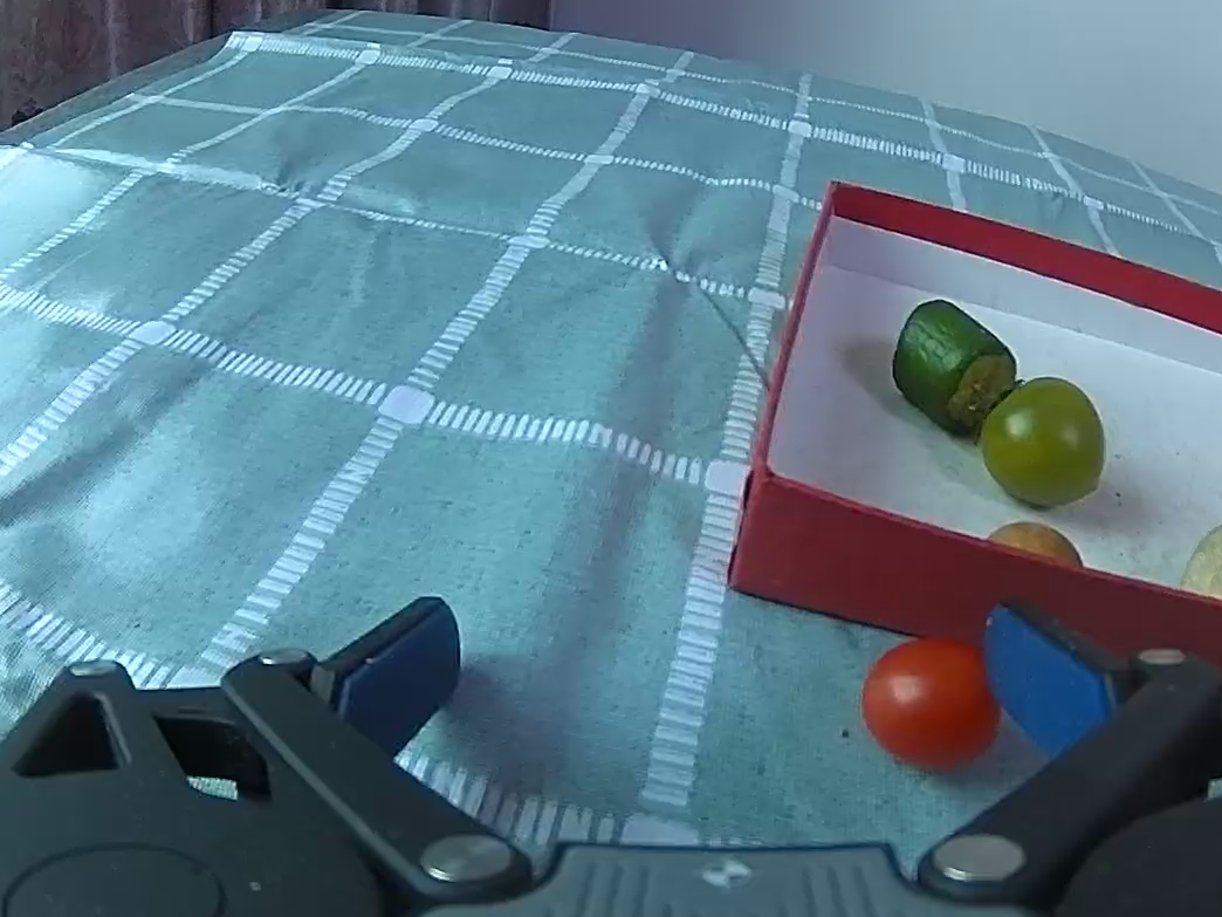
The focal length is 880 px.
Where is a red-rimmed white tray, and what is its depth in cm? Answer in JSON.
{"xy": [869, 513], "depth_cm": 17.1}
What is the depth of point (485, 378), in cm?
24.1
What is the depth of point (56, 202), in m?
0.284
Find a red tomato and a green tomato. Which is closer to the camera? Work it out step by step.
Red tomato: at (927, 704), depth ≈ 15.3 cm
Green tomato: at (1044, 444), depth ≈ 22.0 cm
Depths: 15.3 < 22.0
Answer: red tomato
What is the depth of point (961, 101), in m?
1.127
